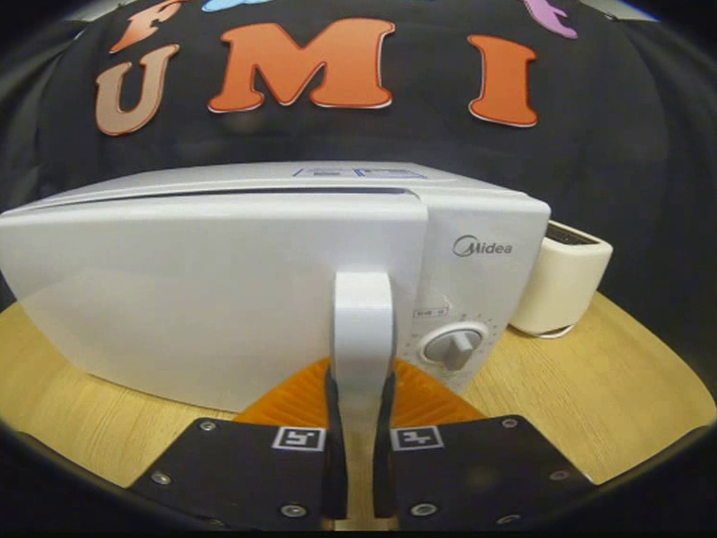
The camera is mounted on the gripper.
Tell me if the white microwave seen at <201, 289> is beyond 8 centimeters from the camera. Yes
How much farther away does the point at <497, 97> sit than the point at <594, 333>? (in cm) 16.6 centimeters
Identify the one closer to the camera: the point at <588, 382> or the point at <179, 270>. The point at <179, 270>
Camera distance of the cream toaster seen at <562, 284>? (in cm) 32.8 centimeters
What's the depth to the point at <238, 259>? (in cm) 14.9 centimeters
